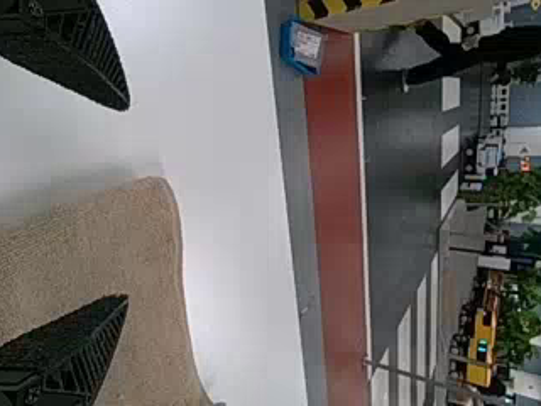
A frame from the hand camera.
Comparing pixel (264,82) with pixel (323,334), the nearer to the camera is pixel (264,82).
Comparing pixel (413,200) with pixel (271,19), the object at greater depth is pixel (413,200).
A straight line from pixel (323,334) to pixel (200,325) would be 249 cm long.
